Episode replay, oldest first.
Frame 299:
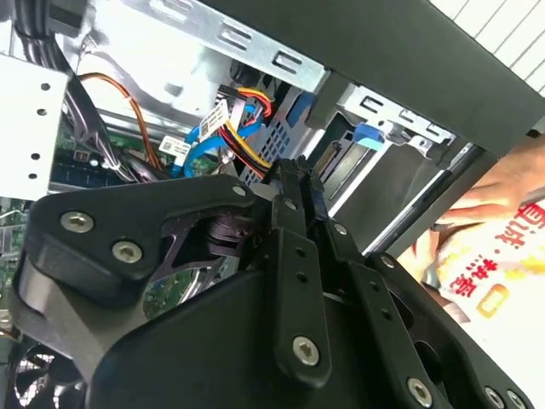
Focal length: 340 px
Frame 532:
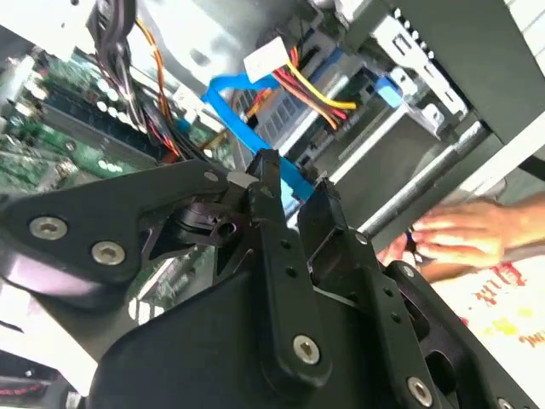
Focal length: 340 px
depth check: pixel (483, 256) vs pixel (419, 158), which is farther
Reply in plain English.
Pixel (483, 256), by depth.

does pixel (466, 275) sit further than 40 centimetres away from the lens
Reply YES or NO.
YES

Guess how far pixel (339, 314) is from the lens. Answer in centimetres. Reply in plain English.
Somewhere near 8.5 centimetres.

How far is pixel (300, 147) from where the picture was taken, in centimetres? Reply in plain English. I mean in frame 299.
Its depth is about 19.3 centimetres.

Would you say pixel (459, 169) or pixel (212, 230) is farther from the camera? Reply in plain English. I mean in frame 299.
Pixel (459, 169).

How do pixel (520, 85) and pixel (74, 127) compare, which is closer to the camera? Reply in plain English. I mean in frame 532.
Pixel (520, 85) sits closer.

